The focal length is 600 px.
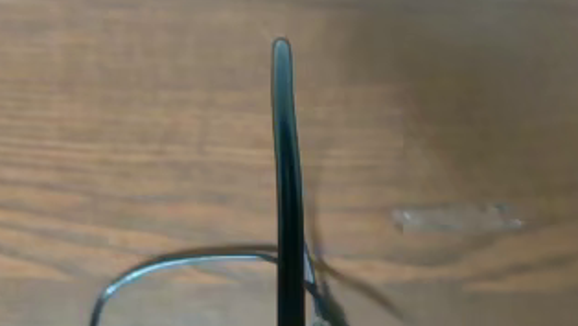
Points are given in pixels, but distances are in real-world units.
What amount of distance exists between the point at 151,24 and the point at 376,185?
19.1 centimetres

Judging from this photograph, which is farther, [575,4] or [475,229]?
[575,4]

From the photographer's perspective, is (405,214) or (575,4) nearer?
(405,214)

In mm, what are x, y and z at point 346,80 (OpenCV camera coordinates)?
(40, -56, 409)

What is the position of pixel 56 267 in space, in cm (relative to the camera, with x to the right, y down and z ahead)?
(-14.9, 6.7, 37.8)

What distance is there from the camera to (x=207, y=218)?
15.20 inches

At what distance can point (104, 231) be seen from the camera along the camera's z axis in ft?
1.260

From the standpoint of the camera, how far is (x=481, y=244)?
0.382m

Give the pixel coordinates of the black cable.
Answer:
(282, 192)

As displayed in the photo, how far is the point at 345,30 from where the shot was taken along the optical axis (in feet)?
1.371

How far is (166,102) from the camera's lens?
405 millimetres

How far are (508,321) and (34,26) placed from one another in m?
0.375

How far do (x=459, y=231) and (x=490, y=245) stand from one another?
0.022 meters

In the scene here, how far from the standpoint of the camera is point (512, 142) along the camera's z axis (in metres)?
0.398

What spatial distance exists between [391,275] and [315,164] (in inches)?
3.37

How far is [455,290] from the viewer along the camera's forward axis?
1.230 feet

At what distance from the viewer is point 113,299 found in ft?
1.226
